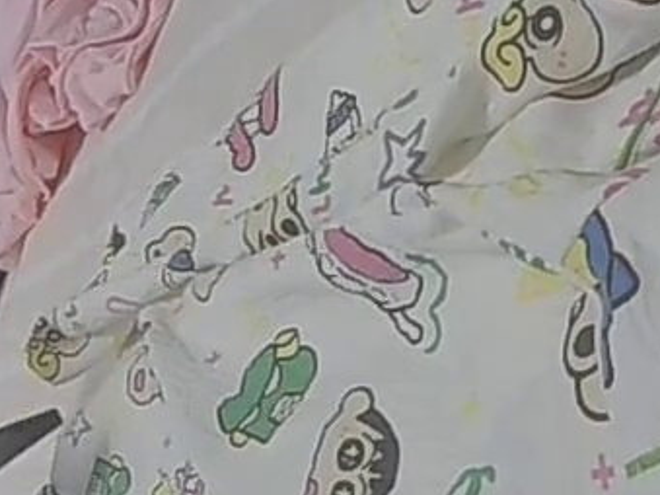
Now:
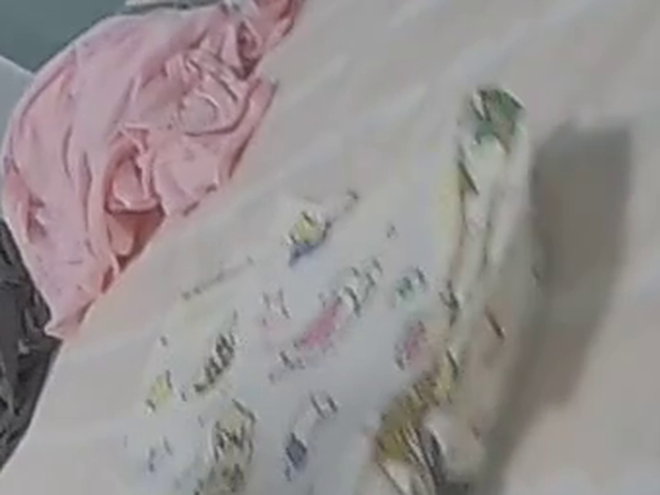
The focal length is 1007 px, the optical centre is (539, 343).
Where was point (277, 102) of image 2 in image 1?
[176, 0]
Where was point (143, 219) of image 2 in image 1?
[63, 139]
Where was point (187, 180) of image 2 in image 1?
[98, 92]
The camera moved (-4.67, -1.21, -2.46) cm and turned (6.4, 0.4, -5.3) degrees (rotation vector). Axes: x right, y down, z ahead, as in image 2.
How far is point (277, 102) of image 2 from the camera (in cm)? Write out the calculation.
Match in image 1: (176, 0)
Lens distortion: too large to triangulate
Depth: about 70.9 cm
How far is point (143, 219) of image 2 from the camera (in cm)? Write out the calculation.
Match in image 1: (63, 139)
Lens distortion: too large to triangulate
Depth: about 81.5 cm
